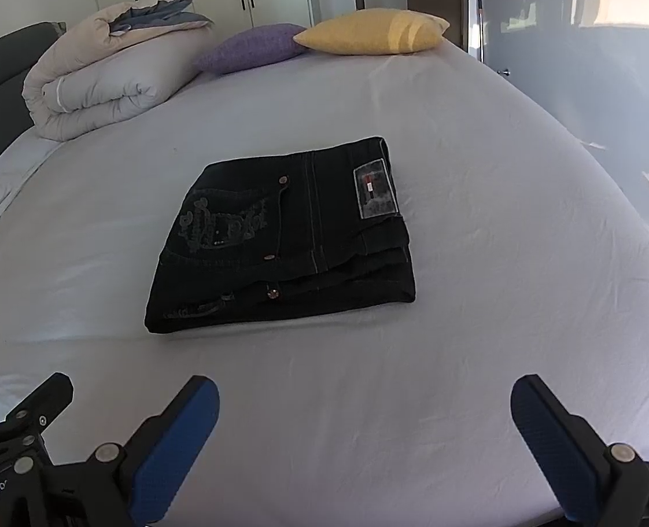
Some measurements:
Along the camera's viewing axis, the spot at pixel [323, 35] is 1.01 meters out.
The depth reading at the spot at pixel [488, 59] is 2.25 meters.
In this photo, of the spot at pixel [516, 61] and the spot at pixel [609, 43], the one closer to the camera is the spot at pixel [609, 43].
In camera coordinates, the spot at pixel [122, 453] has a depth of 0.07 meters.
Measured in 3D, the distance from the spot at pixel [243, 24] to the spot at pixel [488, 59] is 1.94 meters.
